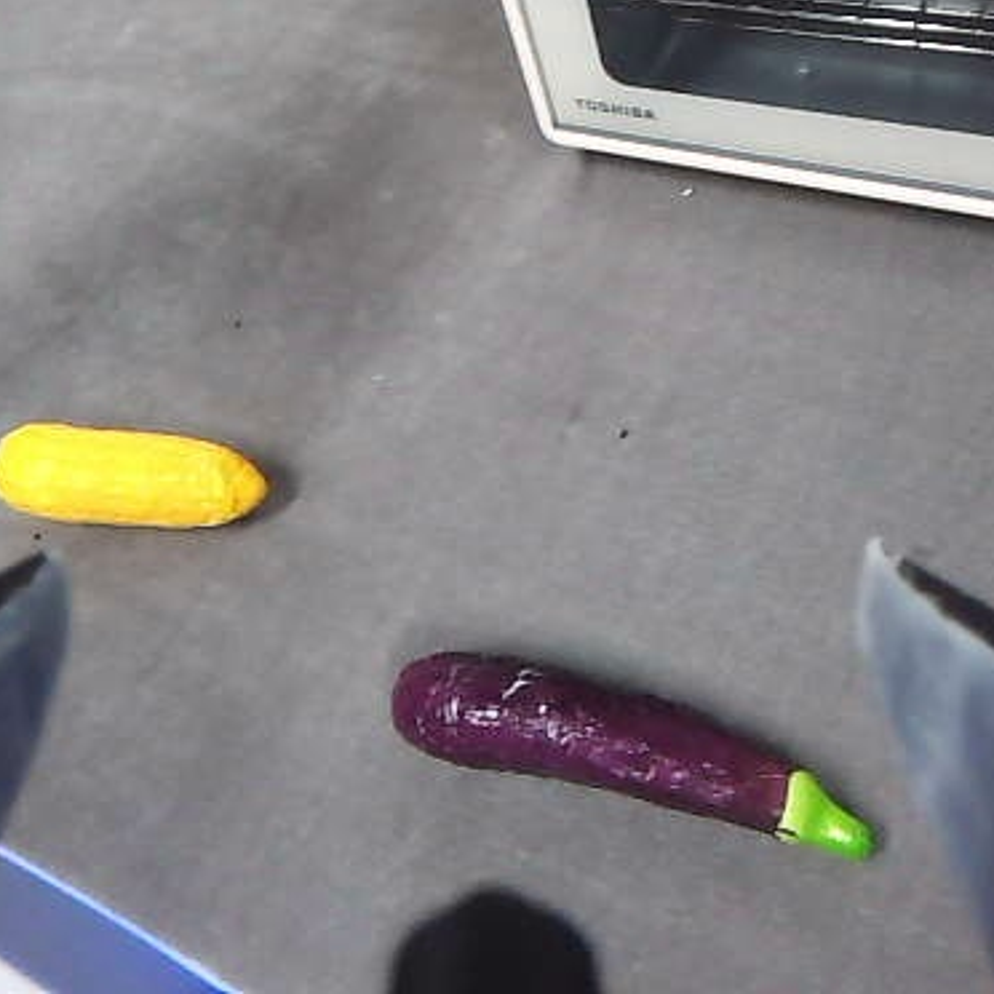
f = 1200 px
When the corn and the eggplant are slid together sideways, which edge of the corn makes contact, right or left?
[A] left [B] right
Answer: [B]
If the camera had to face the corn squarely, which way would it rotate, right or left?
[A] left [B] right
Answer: [A]
